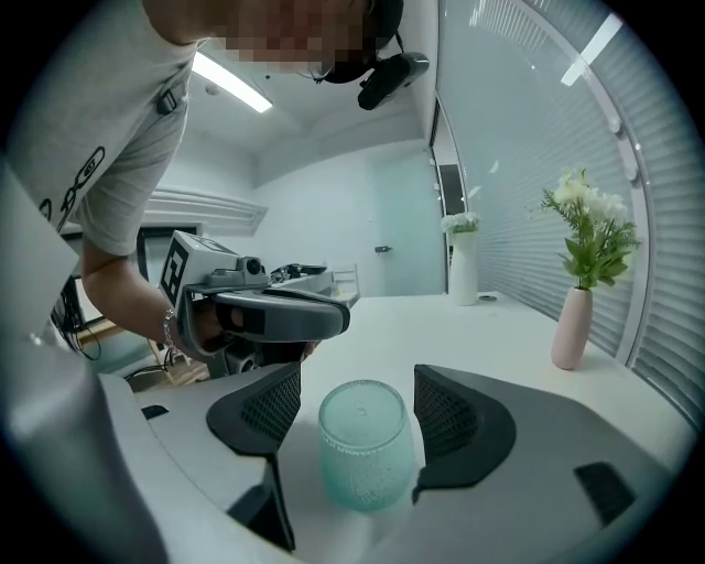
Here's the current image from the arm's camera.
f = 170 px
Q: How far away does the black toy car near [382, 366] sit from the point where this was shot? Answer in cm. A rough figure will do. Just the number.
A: no black toy car in view
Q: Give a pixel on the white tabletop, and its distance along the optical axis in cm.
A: [440, 329], 37 cm
